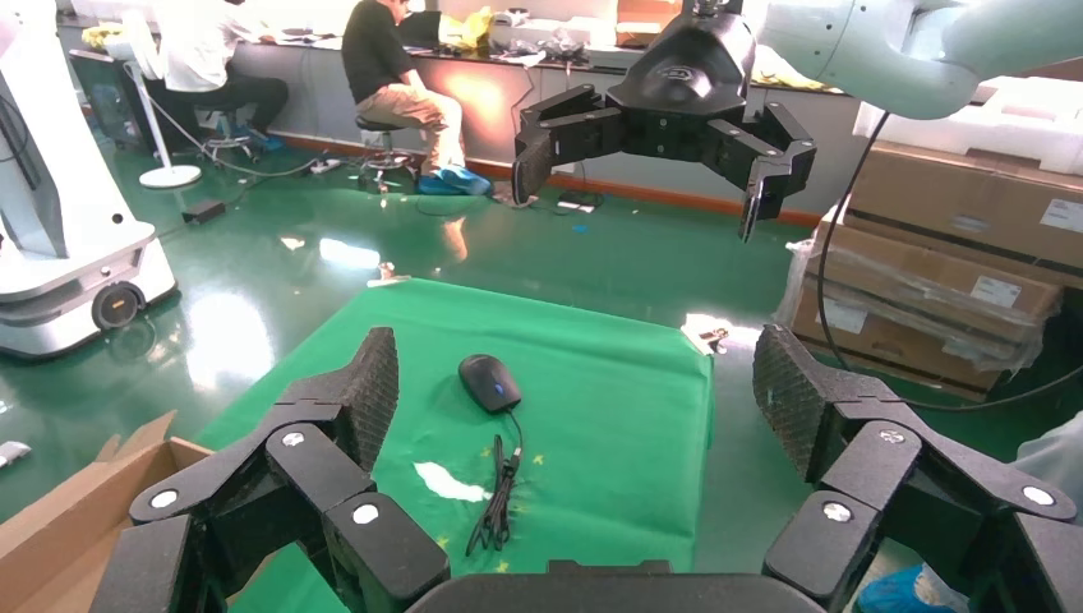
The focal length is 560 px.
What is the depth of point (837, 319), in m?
2.047
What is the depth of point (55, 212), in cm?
192.7
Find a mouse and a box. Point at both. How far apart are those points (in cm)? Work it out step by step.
Mouse: pixel (491, 383), depth ≈ 72.6 cm
Box: pixel (986, 210), depth ≈ 170.0 cm
Offset in the image plane ≈ 149.6 cm
Depth offset = 170.0 - 72.6 = 97.4 cm
Straight-line distance = √(offset in the image plane² + depth offset²) = √(149.6² + 97.4²) = 178.5 cm
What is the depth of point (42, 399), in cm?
180.4
